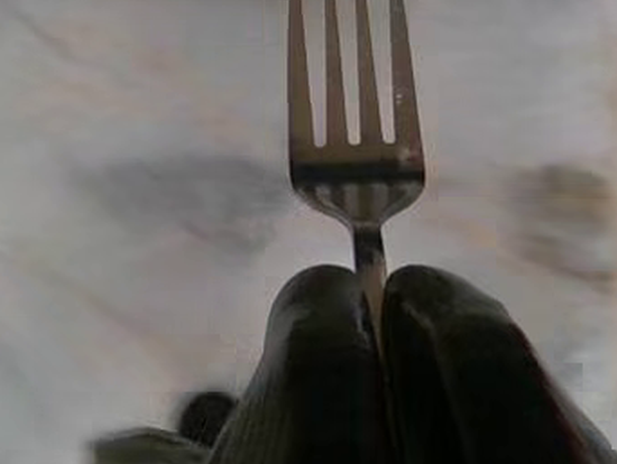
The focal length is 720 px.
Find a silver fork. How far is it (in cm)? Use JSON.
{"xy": [363, 183], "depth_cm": 12.2}
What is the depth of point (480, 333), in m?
0.069
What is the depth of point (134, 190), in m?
0.662
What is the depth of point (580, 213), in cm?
65.1
